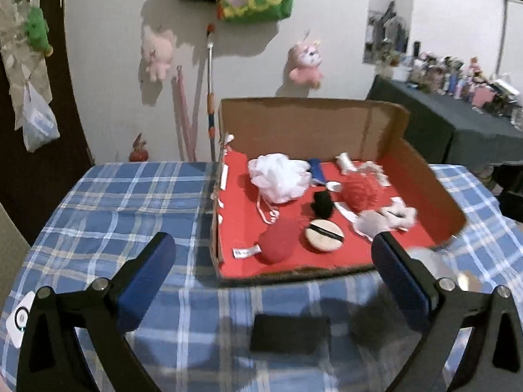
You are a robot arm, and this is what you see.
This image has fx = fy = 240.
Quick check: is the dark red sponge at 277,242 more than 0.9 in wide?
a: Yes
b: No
a

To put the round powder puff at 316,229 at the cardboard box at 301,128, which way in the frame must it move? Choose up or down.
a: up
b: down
a

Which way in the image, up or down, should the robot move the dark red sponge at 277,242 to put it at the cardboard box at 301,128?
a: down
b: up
b

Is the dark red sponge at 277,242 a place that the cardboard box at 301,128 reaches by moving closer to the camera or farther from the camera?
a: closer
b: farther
a

